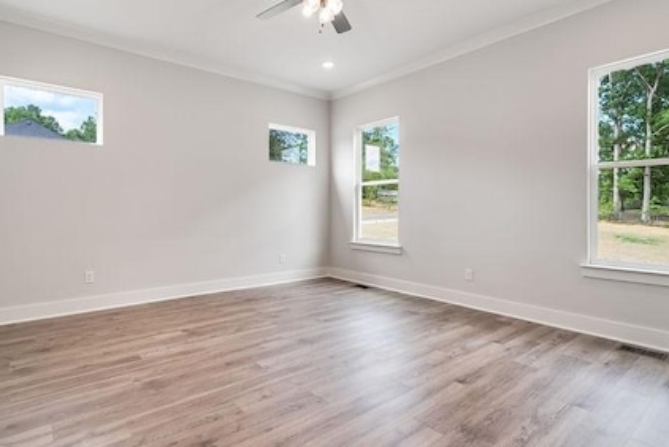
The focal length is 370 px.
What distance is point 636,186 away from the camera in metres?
3.28

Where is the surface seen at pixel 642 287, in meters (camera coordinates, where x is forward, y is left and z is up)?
(3.19, -2.47, -0.50)

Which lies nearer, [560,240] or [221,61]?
[560,240]

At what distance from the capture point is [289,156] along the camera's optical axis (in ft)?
18.4

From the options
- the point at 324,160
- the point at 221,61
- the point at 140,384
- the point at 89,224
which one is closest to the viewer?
the point at 140,384

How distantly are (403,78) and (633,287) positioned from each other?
3345mm

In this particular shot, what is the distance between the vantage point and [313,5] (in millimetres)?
2604

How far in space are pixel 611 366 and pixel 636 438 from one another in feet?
3.13

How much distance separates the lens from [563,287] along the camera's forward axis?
3.62 meters

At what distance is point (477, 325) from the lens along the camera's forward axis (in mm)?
3636

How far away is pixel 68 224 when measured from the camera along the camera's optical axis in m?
3.67

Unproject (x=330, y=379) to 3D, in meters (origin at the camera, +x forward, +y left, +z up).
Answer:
(2.45, 0.04, -1.00)

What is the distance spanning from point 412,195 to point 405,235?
1.74ft

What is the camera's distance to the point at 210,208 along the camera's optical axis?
4.71m

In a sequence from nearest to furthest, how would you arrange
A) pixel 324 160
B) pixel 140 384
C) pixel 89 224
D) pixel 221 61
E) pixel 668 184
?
pixel 140 384, pixel 668 184, pixel 89 224, pixel 221 61, pixel 324 160

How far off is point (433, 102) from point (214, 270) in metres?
3.49

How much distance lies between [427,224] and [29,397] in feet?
13.3

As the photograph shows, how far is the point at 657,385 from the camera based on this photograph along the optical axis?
98.8 inches

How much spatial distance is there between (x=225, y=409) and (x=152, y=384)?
1.98ft

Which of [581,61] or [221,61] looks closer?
[581,61]

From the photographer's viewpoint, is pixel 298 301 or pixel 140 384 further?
pixel 298 301

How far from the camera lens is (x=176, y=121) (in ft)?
14.3

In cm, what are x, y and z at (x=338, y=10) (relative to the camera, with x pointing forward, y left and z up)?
(267, -2, 157)
